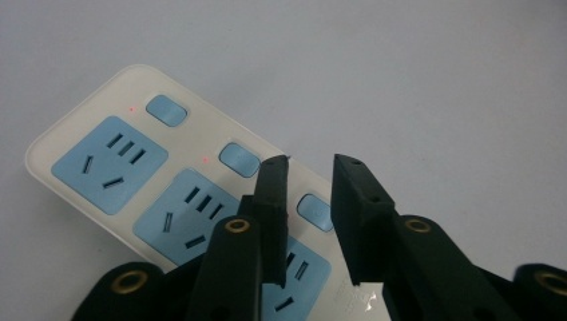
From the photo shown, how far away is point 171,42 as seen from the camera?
0.187m

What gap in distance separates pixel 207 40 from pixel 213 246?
0.165 metres

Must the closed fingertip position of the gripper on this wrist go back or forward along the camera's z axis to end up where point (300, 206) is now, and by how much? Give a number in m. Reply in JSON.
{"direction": "forward", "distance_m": 0.019}

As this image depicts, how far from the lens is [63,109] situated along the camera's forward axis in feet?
0.520

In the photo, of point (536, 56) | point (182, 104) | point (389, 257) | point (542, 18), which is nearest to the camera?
point (389, 257)

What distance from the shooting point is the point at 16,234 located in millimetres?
133

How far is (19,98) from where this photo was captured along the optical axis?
0.157 metres

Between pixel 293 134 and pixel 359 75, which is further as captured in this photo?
pixel 359 75

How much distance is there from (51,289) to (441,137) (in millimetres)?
231

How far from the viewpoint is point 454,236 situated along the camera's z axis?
0.551ft

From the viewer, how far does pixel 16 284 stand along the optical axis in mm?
126

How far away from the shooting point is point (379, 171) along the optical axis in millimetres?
176

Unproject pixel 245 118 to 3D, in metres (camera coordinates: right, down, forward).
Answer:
(-0.023, -0.026, 0.175)

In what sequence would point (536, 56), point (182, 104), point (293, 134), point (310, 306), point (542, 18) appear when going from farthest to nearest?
point (542, 18), point (536, 56), point (293, 134), point (182, 104), point (310, 306)

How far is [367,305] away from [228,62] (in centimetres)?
15.8

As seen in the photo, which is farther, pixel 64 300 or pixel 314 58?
pixel 314 58

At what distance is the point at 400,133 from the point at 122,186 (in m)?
0.162

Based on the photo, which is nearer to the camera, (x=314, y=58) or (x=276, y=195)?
(x=276, y=195)

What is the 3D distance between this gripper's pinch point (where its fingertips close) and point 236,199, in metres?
0.035

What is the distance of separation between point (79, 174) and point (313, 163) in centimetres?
11.4

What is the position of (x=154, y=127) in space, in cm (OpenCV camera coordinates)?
(-5.9, -1.5, 13.1)

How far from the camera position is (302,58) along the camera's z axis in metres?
0.199

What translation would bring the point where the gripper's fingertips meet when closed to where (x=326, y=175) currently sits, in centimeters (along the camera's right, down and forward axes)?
(1.6, 0.1, 5.6)

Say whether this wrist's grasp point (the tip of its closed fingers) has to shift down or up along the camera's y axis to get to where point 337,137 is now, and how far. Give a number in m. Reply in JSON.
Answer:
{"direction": "up", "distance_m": 0.022}

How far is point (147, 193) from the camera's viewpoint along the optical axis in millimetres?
119

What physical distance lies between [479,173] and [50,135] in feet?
0.774

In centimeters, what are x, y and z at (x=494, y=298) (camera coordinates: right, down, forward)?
(3.7, 2.4, 5.0)
